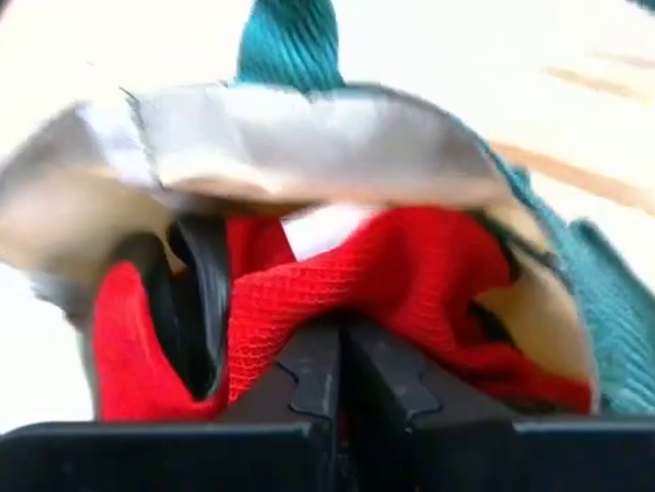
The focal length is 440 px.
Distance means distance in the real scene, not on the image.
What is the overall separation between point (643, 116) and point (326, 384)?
209 millimetres

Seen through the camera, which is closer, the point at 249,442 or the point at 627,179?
the point at 249,442

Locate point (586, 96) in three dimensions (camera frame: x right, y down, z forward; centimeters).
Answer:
(11.9, -6.9, 21.1)

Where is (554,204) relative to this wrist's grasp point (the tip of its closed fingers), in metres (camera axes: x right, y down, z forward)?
(0.097, -0.038, 0.094)

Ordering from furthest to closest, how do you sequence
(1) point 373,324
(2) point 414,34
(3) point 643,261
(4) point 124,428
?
1. (2) point 414,34
2. (3) point 643,261
3. (1) point 373,324
4. (4) point 124,428

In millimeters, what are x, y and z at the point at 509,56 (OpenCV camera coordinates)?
(91, -94, 226)

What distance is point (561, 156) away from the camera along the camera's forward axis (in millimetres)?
208

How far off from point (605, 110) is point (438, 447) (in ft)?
0.69

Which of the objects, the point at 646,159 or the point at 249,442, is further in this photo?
the point at 646,159

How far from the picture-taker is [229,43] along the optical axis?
28.3 cm

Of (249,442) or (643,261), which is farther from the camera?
(643,261)

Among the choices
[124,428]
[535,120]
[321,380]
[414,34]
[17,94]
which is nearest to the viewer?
[124,428]

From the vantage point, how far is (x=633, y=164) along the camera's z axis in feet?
0.65

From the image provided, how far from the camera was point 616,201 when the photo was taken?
0.646 feet

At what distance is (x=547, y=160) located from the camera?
0.21 m

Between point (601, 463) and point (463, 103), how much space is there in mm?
215

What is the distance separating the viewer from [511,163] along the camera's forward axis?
21.4 centimetres

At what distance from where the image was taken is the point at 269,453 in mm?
35

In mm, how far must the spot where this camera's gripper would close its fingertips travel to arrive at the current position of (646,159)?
169

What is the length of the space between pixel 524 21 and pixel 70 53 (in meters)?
0.32

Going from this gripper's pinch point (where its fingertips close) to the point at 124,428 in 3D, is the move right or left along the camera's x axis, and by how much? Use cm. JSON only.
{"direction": "left", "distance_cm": 2.0}

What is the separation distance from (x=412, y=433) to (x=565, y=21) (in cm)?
23.5

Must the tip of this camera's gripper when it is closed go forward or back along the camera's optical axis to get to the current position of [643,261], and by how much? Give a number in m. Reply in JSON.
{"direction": "forward", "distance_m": 0.079}

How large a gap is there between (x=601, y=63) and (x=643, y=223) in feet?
0.26

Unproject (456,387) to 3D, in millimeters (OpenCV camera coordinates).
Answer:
(19, 21, 67)

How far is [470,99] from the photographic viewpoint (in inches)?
8.93

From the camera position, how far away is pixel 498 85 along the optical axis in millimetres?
224
